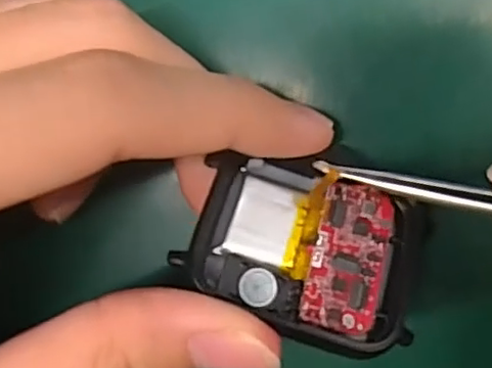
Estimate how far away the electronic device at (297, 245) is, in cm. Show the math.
Edge pixels: (174, 251), (407, 344)
True size ≈ 5.1 cm
Size in pixels = √((407 - 174)² + (344 - 251)²) = 251 px
Focal length ≈ 630 px
Depth = focal length · true size / size in pixels = 630 · 5.1 / 251 = 12.8 cm
